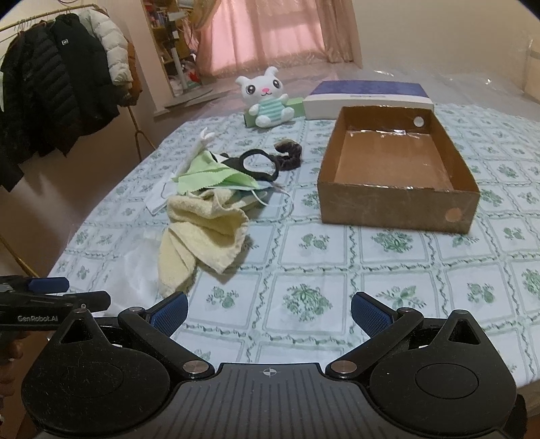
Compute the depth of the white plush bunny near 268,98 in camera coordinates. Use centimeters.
61.9
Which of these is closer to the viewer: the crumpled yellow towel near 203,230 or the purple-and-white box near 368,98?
crumpled yellow towel
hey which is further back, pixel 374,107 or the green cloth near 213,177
pixel 374,107
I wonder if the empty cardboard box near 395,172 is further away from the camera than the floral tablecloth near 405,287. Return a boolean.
true
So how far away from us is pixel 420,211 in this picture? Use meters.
0.274
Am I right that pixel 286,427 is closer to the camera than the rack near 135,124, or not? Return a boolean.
true
